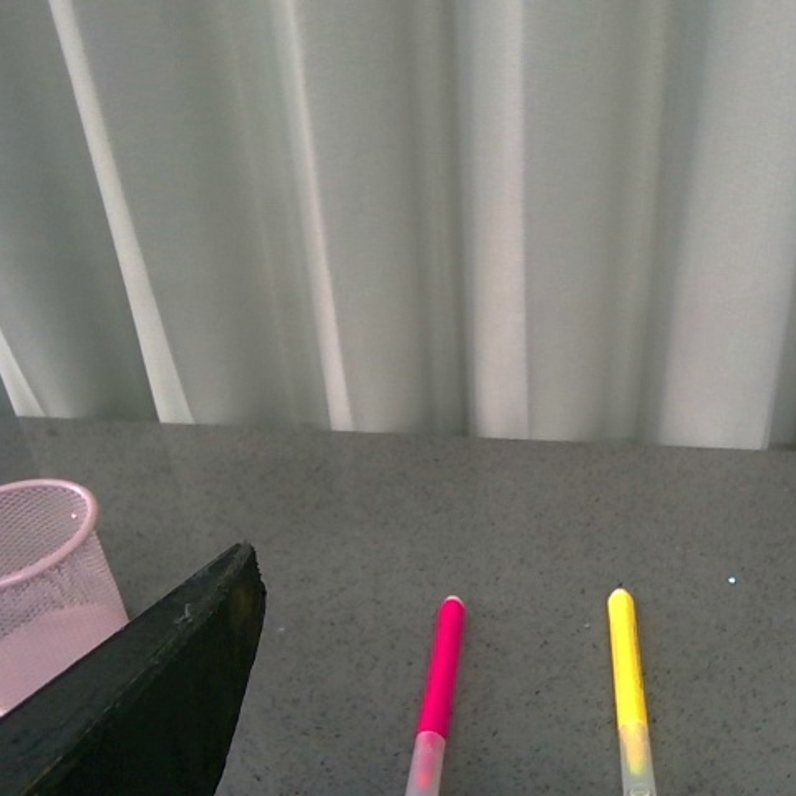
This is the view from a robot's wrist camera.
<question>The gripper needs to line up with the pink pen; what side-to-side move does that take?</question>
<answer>left 3.7 centimetres</answer>
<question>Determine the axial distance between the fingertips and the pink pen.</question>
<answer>13.4 centimetres</answer>
